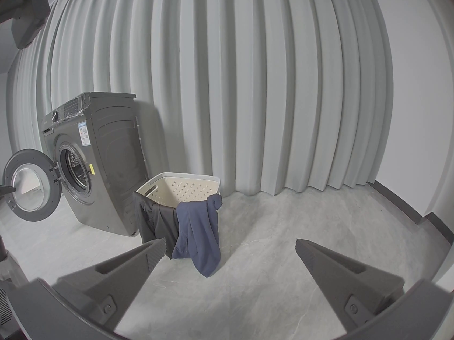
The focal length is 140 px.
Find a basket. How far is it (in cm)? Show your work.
Location: (168, 188)
Edges: (139, 187), (218, 192)
Span in the image = √((218 − 139)² + (192 − 187)²) = 79 px
True span ≈ 40.9 cm
Distance = focal length × true span ÷ span in the image = 140 × 40.9 ÷ 79 = 72.5 cm
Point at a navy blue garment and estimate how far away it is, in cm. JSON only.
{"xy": [197, 241], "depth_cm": 50.2}
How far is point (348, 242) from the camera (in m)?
0.62
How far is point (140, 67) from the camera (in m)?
0.74
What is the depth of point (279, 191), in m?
1.15
